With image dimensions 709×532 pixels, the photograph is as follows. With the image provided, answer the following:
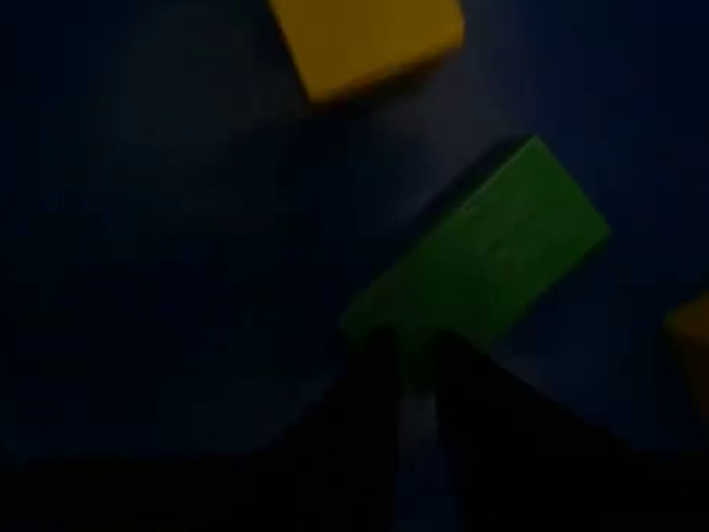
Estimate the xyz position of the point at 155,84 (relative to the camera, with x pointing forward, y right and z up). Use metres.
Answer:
(0.110, -0.045, 0.041)

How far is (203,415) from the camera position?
0.123 m

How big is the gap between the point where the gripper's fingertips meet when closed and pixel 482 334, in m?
0.016

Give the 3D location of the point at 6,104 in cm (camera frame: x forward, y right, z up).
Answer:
(11.3, -8.0, 3.7)

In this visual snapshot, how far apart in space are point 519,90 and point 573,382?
0.075 m

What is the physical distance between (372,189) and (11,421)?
0.363ft

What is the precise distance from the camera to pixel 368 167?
0.115 m

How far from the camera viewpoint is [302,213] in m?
0.116

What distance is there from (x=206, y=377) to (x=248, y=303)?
0.073ft

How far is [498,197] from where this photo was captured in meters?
0.104

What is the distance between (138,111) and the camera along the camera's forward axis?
4.37 inches

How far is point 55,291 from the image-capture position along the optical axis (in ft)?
0.392

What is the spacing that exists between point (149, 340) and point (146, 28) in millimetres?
73

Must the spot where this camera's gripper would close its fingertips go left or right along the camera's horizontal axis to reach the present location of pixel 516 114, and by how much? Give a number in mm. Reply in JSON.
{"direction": "right", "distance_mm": 24}

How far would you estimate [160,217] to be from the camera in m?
0.116

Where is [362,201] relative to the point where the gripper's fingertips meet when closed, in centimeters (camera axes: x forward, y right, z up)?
(0.7, -1.3, 3.6)

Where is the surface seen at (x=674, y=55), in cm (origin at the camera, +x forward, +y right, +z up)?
(10.9, 7.6, 5.0)

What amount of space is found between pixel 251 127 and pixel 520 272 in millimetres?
70

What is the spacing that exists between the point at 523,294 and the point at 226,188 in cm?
7.3

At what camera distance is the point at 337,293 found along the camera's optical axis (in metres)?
0.120

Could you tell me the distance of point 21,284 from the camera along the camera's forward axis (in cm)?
11.9

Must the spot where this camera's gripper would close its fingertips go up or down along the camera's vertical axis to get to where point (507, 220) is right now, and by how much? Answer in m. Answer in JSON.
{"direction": "up", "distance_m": 0.030}
